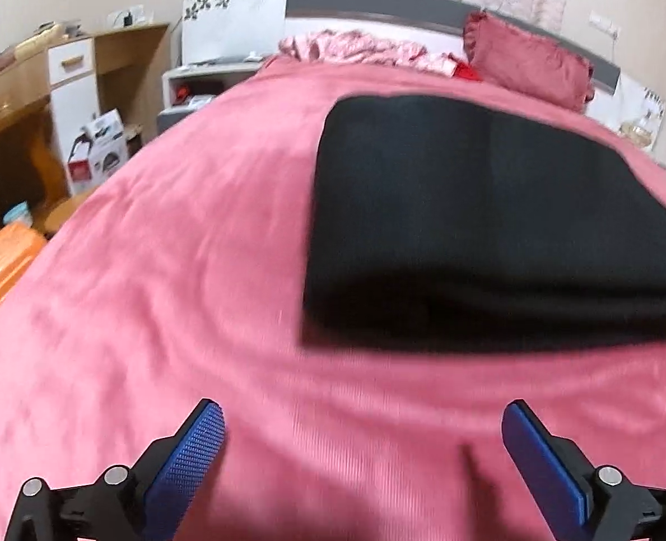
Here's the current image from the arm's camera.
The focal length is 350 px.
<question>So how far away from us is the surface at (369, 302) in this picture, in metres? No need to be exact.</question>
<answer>0.13 m</answer>
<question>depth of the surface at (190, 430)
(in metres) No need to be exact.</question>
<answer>0.09 m</answer>
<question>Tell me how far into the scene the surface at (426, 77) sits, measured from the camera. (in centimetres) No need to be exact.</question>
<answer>99 cm</answer>
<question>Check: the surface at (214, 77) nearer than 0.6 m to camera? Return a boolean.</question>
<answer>false</answer>
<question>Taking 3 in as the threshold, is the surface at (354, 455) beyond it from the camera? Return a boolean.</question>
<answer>true</answer>
